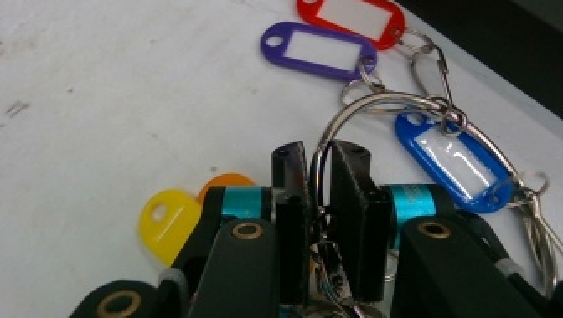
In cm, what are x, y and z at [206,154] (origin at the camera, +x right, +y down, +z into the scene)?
(-2.8, -0.2, 13.5)

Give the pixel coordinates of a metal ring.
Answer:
[369, 104]

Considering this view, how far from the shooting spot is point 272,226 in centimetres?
7.1

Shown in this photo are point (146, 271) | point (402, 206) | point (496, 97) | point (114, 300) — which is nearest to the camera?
point (114, 300)

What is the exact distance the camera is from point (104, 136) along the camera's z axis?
0.14m

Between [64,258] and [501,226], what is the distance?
150 mm

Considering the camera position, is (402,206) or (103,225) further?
(103,225)

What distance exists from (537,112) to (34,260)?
19.2 cm

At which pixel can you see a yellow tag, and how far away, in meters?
(168, 223), 0.120 meters

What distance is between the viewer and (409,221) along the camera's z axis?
0.237 feet

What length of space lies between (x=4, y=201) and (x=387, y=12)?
16.5cm

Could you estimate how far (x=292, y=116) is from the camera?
141 millimetres

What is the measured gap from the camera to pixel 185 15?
6.22 inches

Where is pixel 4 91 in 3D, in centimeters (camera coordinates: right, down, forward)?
(-11.2, -2.7, 14.5)

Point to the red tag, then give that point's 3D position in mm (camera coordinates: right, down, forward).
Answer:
(352, 10), at (30, -63, 154)

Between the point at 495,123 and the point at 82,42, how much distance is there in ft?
0.56

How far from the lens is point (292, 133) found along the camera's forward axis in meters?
0.14

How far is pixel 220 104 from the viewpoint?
0.14 m

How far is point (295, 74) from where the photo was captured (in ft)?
0.48

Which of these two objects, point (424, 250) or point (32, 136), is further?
point (32, 136)
